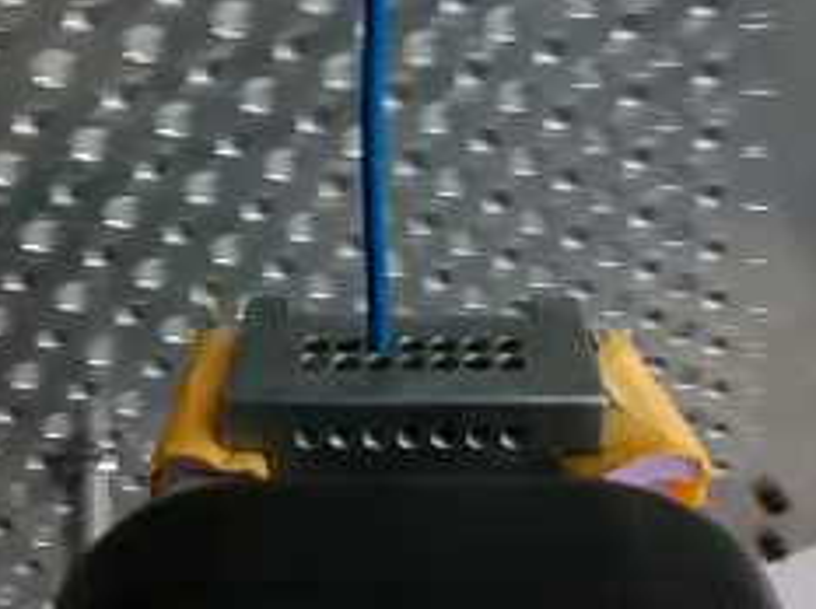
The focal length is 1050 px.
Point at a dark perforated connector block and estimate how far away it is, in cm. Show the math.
Location: (478, 404)
Edges: (229, 386), (600, 390)
Apparent span = sqrt((600 - 229)^2 + (390 - 386)^2) = 371 px
True span: about 4.0 cm
Depth = focal length * true span / apparent span = 1050 * 4.0 / 371 = 11.3 cm
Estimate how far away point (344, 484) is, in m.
0.09
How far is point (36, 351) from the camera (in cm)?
27.0
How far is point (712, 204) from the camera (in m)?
0.30
